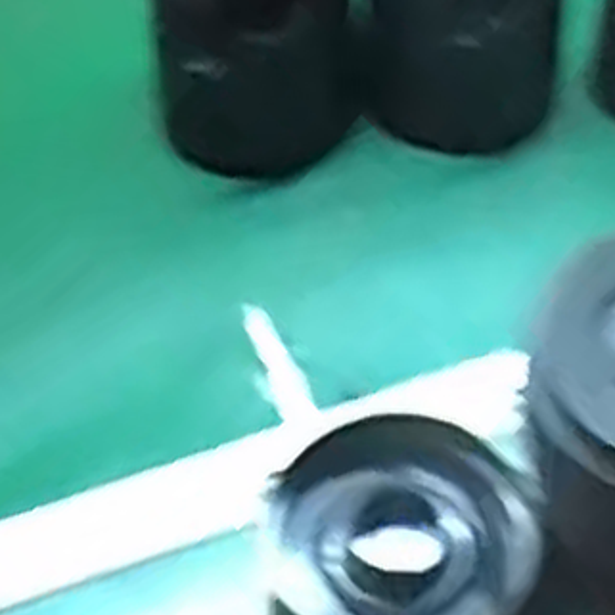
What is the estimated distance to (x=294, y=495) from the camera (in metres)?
0.646

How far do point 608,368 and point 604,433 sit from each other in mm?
25

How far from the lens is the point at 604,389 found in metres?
0.525

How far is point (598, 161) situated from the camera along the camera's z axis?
824 millimetres

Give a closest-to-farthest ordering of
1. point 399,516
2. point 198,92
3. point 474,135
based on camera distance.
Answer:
point 399,516 < point 198,92 < point 474,135

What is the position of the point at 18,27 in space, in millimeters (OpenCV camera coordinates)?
(-214, -206, 986)

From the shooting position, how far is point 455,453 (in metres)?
0.652

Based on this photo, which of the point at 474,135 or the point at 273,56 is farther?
the point at 474,135

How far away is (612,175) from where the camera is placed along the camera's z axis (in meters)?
0.823

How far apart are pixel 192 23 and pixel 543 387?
313 millimetres

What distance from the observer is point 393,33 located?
0.809m

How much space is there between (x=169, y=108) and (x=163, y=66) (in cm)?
3.1

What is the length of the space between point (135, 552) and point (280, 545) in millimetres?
75

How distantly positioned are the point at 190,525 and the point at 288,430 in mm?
72

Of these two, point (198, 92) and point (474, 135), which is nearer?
point (198, 92)

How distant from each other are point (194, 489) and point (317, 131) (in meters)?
0.262

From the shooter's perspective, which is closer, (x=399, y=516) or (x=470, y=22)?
(x=399, y=516)

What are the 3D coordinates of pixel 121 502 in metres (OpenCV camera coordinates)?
(-0.090, 0.094, 0.677)

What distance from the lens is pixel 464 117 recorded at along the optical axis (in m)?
0.875

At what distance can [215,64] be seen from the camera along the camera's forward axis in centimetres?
76.1

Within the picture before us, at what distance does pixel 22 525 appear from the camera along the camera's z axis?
67.0 centimetres

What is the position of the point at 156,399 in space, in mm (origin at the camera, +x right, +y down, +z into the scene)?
(-81, 49, 740)

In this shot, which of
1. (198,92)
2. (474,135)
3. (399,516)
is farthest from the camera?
(474,135)
